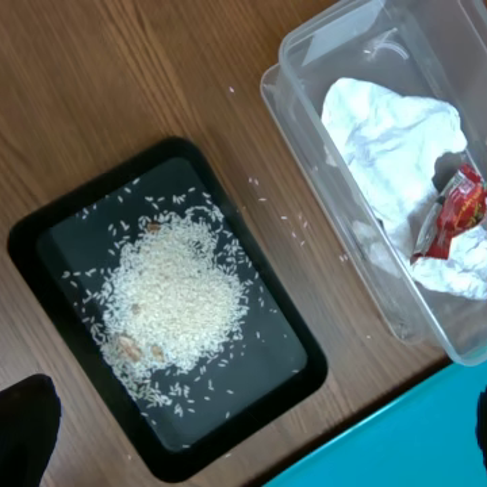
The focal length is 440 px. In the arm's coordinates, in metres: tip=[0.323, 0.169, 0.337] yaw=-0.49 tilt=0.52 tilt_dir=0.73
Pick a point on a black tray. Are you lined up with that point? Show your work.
Black tray: at (39, 244)
Going straight down, the gripper lands at: (203, 291)
Gap right in the image ≈ -0.151 m
Gap up in the image ≈ 0.043 m
Image right, in the arm's axes = (cos(yaw), sin(yaw)) = (cos(-0.49), sin(-0.49)) = (0.882, -0.471)
Image up, in the arm's axes = (-sin(yaw), cos(yaw)) = (0.471, 0.882)
Move = gap right · image right + gap up · image up = -0.151 · (0.882, -0.471) + 0.043 · (0.471, 0.882) = (-0.113, 0.109) m
New position = tip + move = (0.323, 0.169) + (-0.113, 0.109) = (0.210, 0.278) m
Distance to move = √((-0.113)² + 0.109²) = 0.157 m
Lined up (within 0.02 m)? 0.157 ≥ 0.02, so no
